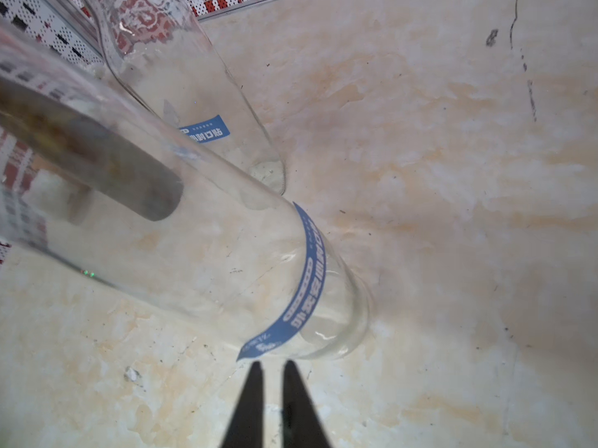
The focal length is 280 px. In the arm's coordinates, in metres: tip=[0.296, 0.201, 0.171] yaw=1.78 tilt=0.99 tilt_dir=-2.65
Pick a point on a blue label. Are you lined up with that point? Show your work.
Blue label: pixel (208, 130)
Where the gripper would land if lowered straight down: (347, 377)
Error right in the image ~ -0.065 m
Error up in the image ~ 0.160 m
Image right, in the arm's axes = (cos(yaw), sin(yaw)) = (cos(1.78), sin(1.78)) = (-0.208, 0.978)
Image up, in the arm's axes = (-sin(yaw), cos(yaw)) = (-0.978, -0.208)
Move = error right * image right + error up * image up = -0.065 * (-0.208, 0.978) + 0.160 * (-0.978, -0.208) = (-0.143, -0.097) m
New position = tip + move = (0.296, 0.201) + (-0.143, -0.097) = (0.153, 0.104) m
Length of the move = sqrt((-0.143)**2 + (-0.097)**2) = 0.173 m
Lined up (within 0.02 m)? 0.173 >= 0.02, so no
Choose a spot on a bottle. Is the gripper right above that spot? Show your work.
Bottle: pixel (164, 63)
Where the gripper would land if lowered straight down: (347, 377)
Error right in the image ~ -0.063 m
Error up in the image ~ 0.165 m
Image right, in the arm's axes = (cos(yaw), sin(yaw)) = (cos(1.78), sin(1.78)) = (-0.208, 0.978)
Image up, in the arm's axes = (-sin(yaw), cos(yaw)) = (-0.978, -0.208)
Move = error right * image right + error up * image up = -0.063 * (-0.208, 0.978) + 0.165 * (-0.978, -0.208) = (-0.148, -0.096) m
New position = tip + move = (0.296, 0.201) + (-0.148, -0.096) = (0.148, 0.105) m
Length of the move = sqrt((-0.148)**2 + (-0.096)**2) = 0.176 m
Lined up (within 0.02 m)? 0.176 >= 0.02, so no
